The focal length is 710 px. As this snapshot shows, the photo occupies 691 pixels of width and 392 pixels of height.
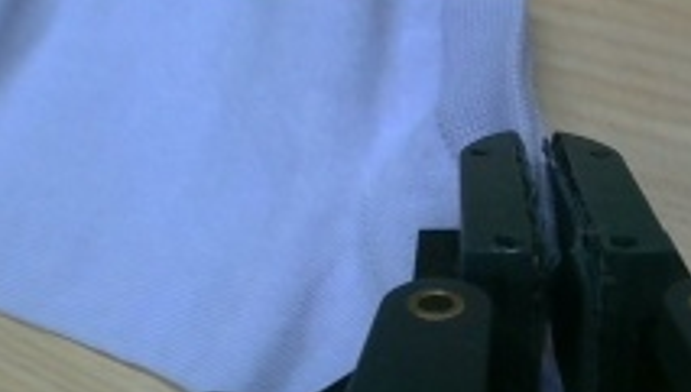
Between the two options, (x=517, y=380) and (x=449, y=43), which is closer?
(x=517, y=380)

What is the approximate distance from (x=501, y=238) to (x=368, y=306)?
0.03 metres

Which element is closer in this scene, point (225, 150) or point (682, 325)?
point (682, 325)

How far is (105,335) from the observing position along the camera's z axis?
13.2cm

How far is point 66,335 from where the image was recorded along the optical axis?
0.13m

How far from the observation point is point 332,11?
0.441 ft

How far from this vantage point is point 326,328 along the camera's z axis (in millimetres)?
101

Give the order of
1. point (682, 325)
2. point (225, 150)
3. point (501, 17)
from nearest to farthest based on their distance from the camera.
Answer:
1. point (682, 325)
2. point (501, 17)
3. point (225, 150)

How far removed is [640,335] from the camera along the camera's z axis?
0.07 meters

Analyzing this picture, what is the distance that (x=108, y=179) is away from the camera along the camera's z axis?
145mm

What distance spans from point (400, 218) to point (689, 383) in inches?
2.04

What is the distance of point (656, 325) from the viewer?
70 millimetres

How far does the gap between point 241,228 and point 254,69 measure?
3.8 centimetres

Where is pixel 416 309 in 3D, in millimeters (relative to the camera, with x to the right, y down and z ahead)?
(7, 11, 69)

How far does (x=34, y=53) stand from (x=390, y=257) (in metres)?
0.10

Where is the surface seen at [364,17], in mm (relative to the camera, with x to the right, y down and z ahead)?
(4, -33, 131)

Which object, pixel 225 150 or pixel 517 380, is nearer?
pixel 517 380

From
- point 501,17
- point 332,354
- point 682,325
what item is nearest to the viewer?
point 682,325

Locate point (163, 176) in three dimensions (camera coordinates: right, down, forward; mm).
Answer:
(-34, -4, 142)

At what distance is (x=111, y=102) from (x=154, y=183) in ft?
0.07

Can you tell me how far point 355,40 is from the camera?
0.13 metres

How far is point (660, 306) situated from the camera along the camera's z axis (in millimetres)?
66

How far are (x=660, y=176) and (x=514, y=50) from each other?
0.116 feet
